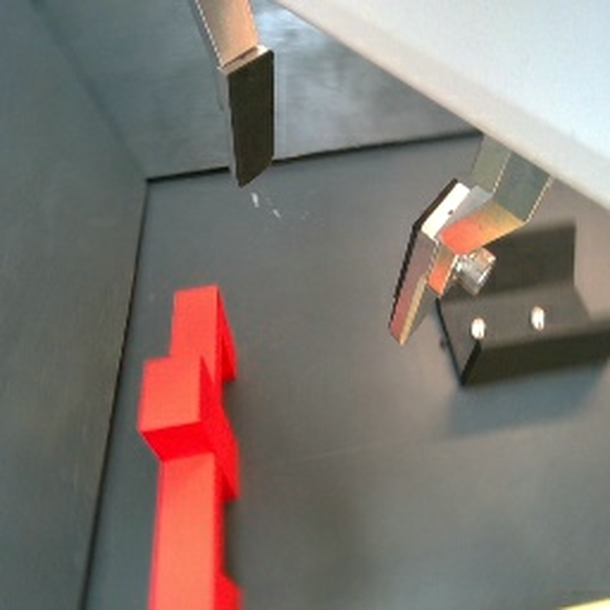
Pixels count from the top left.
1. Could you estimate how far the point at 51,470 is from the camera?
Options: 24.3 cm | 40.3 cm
24.3 cm
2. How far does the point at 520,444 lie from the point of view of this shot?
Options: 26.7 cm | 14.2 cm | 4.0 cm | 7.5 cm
26.7 cm
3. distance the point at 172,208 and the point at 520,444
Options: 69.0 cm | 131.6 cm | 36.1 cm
36.1 cm
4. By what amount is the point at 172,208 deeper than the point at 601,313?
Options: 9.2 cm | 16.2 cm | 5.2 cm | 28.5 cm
9.2 cm
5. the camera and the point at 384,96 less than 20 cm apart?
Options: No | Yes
No
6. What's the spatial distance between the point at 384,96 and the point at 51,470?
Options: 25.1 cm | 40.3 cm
40.3 cm
